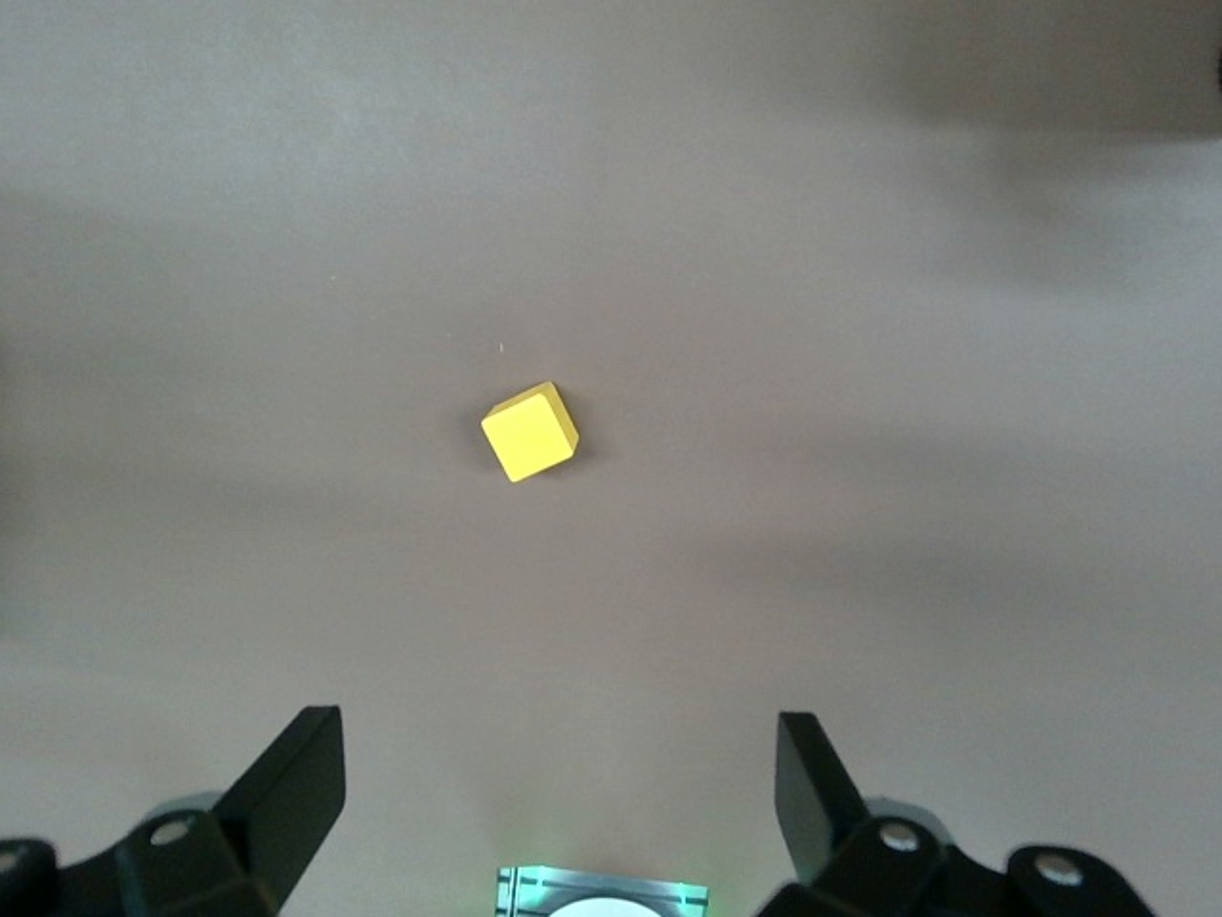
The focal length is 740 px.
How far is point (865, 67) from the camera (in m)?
0.486
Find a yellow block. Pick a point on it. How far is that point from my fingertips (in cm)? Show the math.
Where the fingertips would meet: at (567, 730), depth ≈ 16.4 cm
Yellow block: at (527, 428), depth ≈ 50.8 cm
Ahead = object depth − fingertip depth = 50.8 − 16.4 = 34.4 cm
Right of the fingertips ≈ -4.9 cm
Down from the fingertips ≈ -8.2 cm
Straight-line distance = √(ahead² + right² + down²) = √(34.4² + (-4.9)² + (-8.2)²) = 35.7 cm
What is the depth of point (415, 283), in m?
0.537
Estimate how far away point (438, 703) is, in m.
0.633
